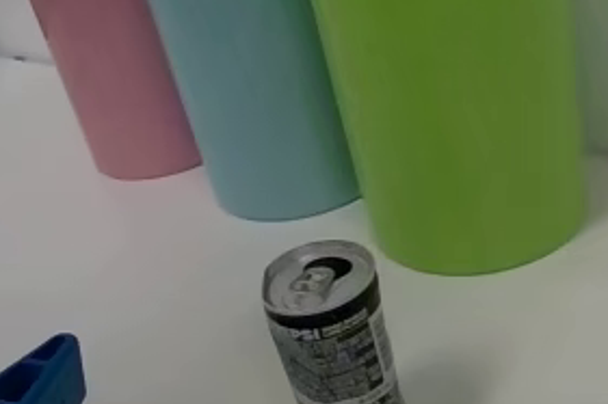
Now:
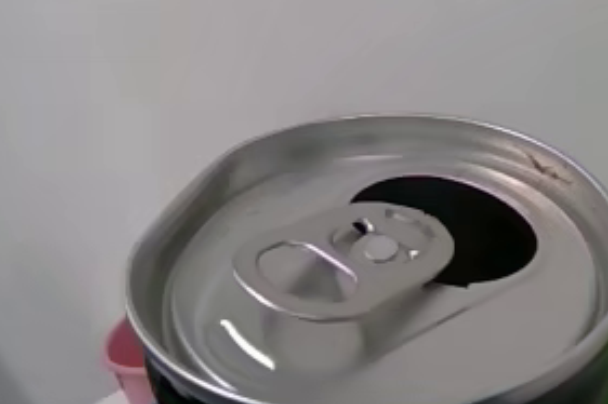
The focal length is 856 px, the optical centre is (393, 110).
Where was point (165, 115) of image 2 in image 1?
out of view
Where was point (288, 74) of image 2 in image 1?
out of view
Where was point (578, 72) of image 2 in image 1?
out of view
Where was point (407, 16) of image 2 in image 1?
out of view
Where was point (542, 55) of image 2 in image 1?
out of view
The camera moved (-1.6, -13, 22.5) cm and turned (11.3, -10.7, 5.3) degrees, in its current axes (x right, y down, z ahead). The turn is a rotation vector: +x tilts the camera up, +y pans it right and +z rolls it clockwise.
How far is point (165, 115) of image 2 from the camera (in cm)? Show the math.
Match in image 1: out of view, so can't triangulate
Depth ≈ 67.5 cm
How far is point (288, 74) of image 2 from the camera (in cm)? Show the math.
Match in image 1: out of view, so can't triangulate
Depth ≈ 55.3 cm
